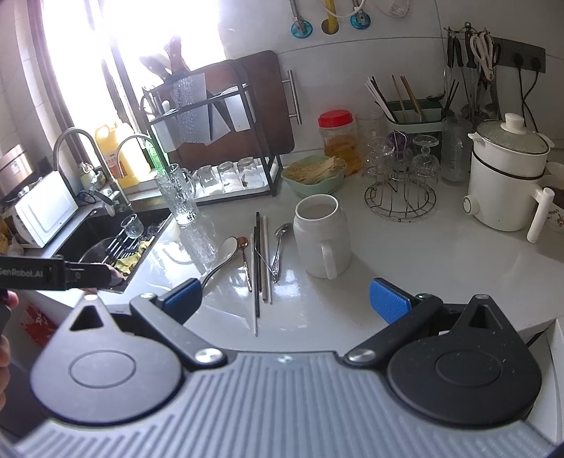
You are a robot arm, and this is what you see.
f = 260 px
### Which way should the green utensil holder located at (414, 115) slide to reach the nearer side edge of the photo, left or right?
right

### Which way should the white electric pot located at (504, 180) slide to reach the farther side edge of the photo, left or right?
left

